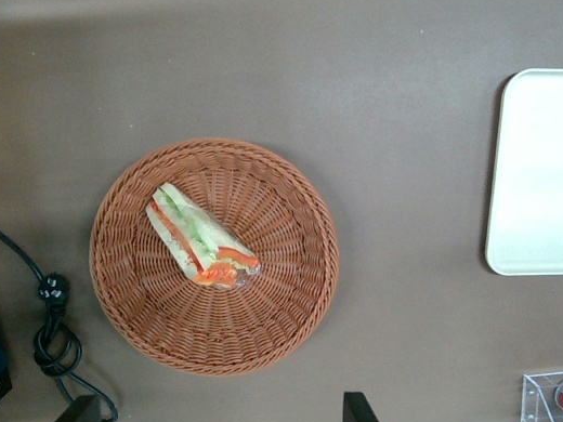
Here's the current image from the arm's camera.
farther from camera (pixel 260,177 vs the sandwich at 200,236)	Pixel 260,177
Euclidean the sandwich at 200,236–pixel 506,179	40.3 centimeters
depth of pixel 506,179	55.3 centimeters
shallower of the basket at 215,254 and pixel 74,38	The basket at 215,254
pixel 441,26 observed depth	52.2 centimeters
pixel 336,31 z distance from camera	51.7 centimeters
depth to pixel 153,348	51.2 centimeters
